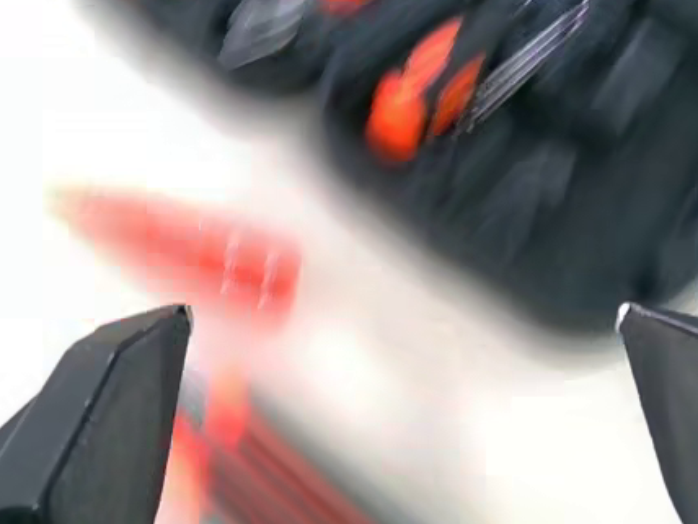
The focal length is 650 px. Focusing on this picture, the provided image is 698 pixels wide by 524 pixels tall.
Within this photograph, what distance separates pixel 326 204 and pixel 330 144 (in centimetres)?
2.0

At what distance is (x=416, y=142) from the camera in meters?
0.218

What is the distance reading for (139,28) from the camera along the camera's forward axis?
25.6cm

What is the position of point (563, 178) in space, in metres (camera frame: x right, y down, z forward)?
(0.073, -0.028, 0.221)

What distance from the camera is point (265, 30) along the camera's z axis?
0.238 meters

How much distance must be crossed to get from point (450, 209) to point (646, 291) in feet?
0.211

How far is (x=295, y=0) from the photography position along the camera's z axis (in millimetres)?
242

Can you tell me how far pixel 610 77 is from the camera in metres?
0.234

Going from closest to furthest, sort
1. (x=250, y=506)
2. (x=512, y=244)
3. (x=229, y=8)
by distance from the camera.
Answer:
1. (x=250, y=506)
2. (x=512, y=244)
3. (x=229, y=8)

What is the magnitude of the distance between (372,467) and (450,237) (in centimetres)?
7.4

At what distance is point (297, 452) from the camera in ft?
0.570

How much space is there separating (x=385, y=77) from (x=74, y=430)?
188 mm

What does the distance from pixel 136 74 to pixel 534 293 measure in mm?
169

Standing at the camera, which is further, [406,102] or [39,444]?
[406,102]

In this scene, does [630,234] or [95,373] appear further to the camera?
[630,234]

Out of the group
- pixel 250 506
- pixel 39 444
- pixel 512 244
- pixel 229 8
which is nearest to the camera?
pixel 39 444

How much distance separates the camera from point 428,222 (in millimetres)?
202

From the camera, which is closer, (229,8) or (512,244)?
(512,244)

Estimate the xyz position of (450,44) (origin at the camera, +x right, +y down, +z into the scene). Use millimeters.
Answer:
(36, -77, 232)

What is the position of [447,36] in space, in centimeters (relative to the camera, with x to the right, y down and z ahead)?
(3.6, -8.1, 23.5)

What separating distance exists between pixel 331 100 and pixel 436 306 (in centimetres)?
8.0

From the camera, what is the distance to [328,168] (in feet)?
0.744

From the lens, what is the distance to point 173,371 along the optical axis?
0.313ft
